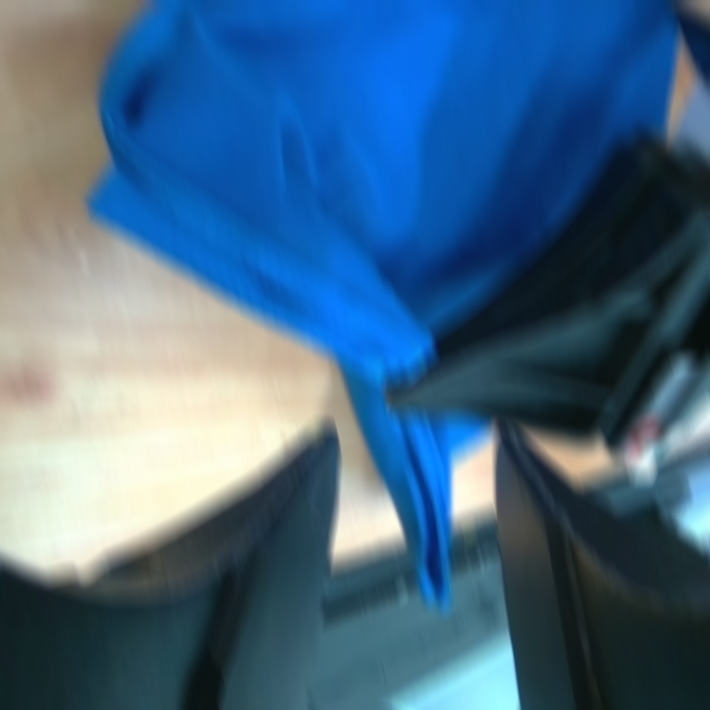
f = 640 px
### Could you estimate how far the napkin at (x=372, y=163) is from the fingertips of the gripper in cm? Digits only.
11.0

